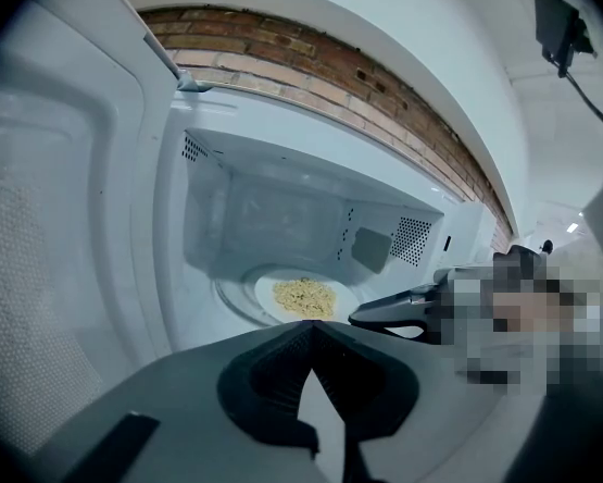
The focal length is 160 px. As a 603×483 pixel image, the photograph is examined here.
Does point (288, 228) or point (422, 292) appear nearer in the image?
point (422, 292)

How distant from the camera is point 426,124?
45.6 centimetres

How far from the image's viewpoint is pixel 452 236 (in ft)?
0.599

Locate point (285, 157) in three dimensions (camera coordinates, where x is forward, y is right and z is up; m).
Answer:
(0.118, -0.013, 0.065)

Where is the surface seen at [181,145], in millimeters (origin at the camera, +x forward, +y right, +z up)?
(88, -81, 64)

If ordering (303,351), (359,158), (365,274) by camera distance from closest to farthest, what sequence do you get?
(303,351) < (359,158) < (365,274)

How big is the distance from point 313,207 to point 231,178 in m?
0.192

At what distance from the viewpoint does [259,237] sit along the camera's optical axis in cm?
36.7

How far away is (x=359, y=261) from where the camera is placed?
33.2 centimetres

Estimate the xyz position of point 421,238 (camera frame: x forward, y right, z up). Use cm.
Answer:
(20.0, 16.9, 0.4)

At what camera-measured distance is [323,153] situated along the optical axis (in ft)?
0.362

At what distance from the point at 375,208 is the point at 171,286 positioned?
13.06 inches

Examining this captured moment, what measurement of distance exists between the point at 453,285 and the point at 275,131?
0.651 ft

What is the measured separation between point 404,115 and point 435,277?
1.939ft

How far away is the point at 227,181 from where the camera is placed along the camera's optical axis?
0.980 feet

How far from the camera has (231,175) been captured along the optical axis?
0.309 metres

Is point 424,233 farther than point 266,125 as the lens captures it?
Yes

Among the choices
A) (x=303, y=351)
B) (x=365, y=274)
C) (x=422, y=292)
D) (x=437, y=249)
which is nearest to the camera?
(x=303, y=351)

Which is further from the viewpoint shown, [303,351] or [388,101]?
[388,101]

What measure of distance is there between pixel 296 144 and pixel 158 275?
0.137 meters

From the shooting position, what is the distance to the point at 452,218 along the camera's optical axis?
173 mm

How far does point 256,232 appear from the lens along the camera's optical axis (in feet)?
1.189

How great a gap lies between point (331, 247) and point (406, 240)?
0.217 m
